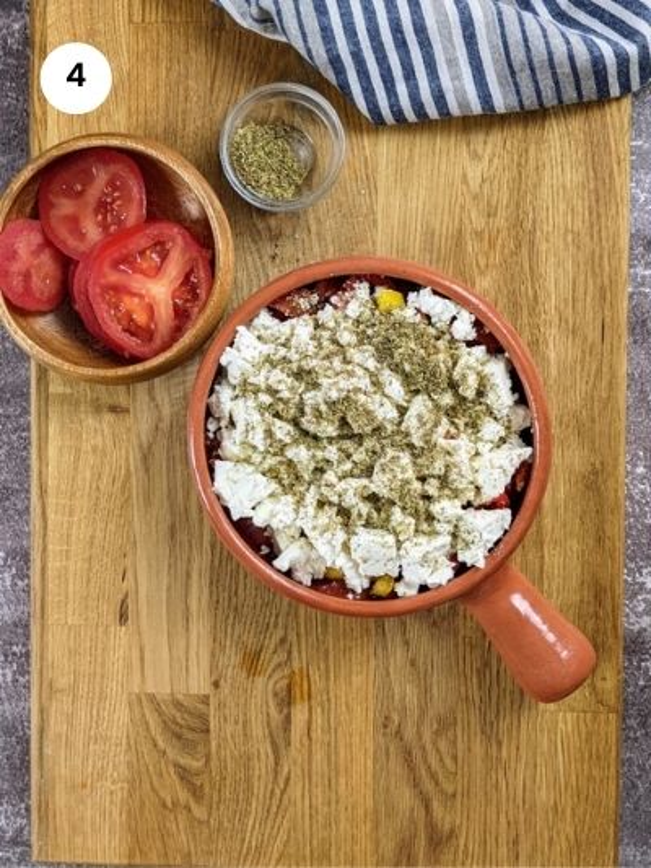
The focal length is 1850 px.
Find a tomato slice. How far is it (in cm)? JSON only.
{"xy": [147, 287], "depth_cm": 93.5}
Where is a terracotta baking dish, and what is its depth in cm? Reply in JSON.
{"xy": [476, 588], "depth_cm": 91.1}
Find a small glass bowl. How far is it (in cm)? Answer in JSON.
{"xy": [306, 142], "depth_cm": 98.6}
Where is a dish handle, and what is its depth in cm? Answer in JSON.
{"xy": [531, 635], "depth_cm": 90.5}
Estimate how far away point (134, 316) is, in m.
0.938
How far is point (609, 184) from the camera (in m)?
0.983
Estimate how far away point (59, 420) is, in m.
0.987
